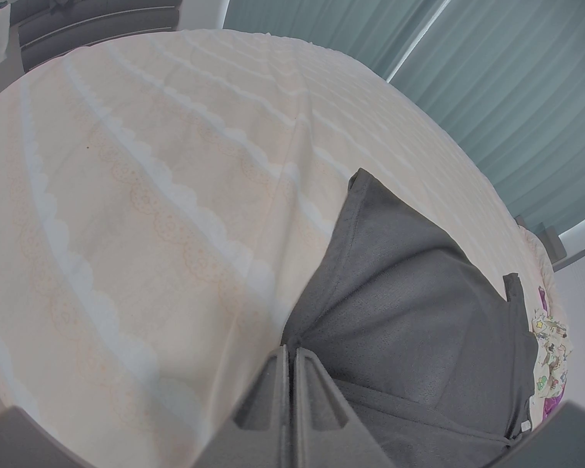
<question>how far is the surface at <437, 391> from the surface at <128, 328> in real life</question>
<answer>0.212 m</answer>
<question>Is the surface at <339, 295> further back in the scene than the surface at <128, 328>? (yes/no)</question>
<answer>Yes</answer>
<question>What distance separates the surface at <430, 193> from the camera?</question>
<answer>0.281 m</answer>
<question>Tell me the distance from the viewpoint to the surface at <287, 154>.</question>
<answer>0.176 m</answer>
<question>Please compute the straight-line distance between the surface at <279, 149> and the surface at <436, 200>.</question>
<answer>0.264 m</answer>
